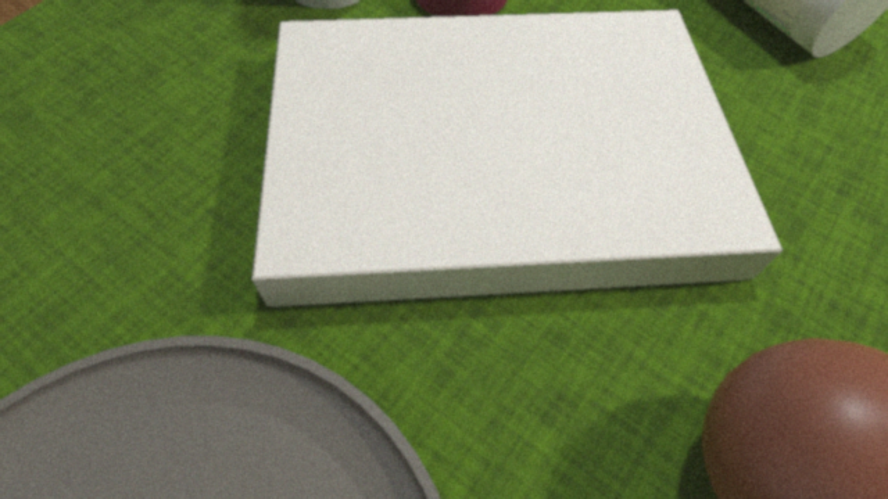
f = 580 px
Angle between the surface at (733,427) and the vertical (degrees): 16
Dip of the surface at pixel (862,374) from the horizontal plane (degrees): 24
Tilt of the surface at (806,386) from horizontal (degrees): 36
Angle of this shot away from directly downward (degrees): 31
